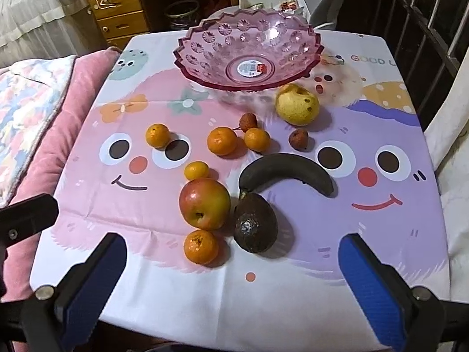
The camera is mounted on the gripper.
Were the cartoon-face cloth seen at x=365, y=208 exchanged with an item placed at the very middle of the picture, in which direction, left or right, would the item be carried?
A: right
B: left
A: right
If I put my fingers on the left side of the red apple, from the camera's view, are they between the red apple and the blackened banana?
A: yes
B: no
B: no
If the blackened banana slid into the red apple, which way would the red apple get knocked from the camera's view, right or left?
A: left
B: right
A: left
